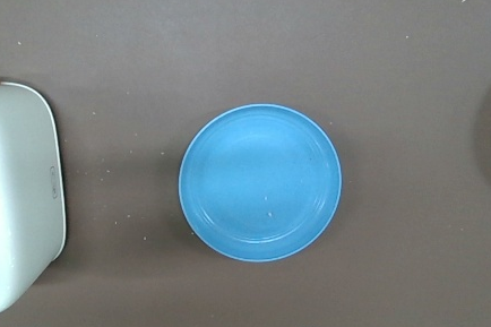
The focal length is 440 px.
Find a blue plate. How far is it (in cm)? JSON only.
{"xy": [259, 181], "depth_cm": 55.1}
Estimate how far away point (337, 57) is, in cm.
52.7
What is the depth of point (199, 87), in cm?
53.4
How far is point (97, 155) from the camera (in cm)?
55.2
